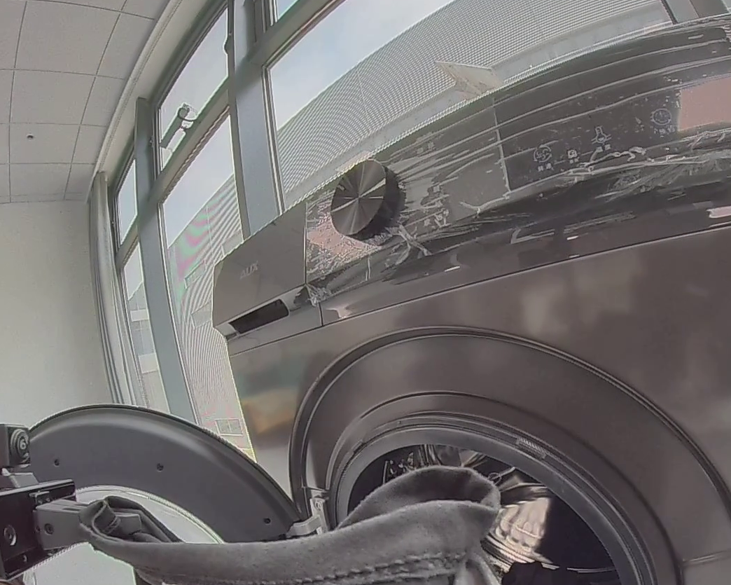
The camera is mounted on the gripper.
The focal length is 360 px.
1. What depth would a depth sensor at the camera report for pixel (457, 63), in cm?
95.1
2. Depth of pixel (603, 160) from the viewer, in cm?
16.2
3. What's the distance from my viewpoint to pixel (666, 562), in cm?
13.8
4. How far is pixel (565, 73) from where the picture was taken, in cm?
18.4
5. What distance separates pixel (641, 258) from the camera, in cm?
15.5
